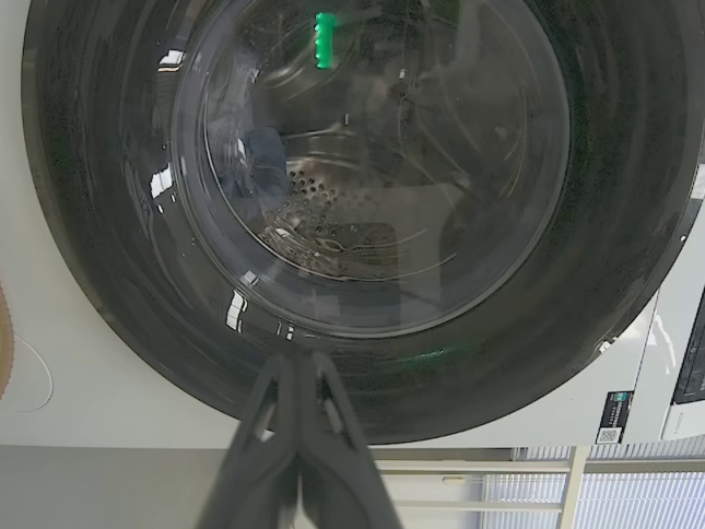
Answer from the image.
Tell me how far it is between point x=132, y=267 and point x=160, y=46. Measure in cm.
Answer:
About 16.2 centimeters, straight-line.
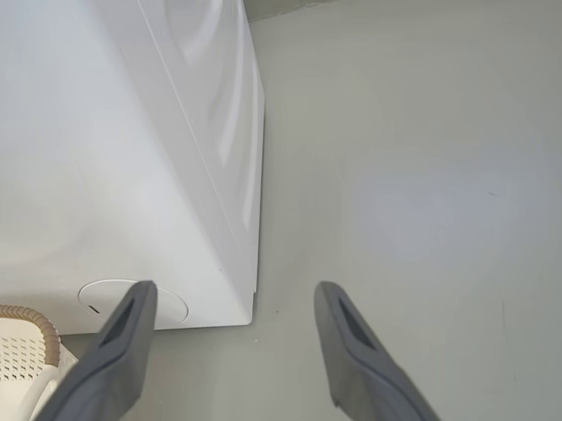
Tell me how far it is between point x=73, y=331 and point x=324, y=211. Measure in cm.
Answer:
About 32.9 centimeters, straight-line.
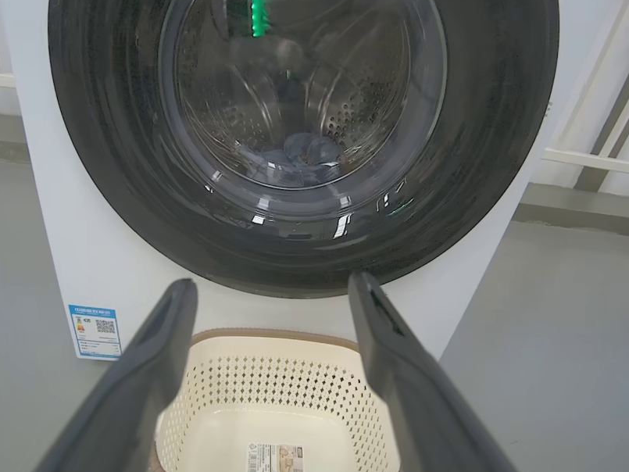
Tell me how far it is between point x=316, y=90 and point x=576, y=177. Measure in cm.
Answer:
About 152.3 centimeters, straight-line.
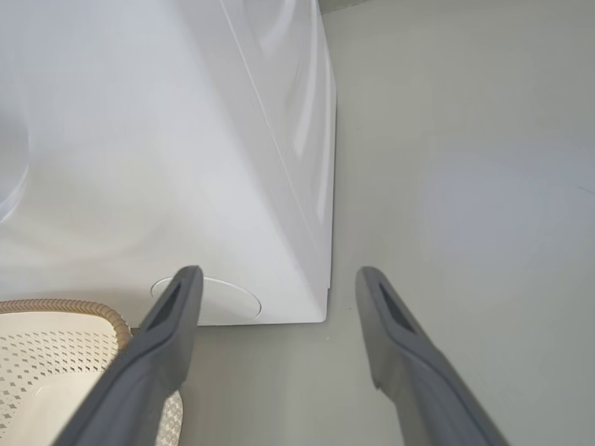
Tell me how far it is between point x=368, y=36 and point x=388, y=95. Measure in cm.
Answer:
About 21.0 centimeters, straight-line.
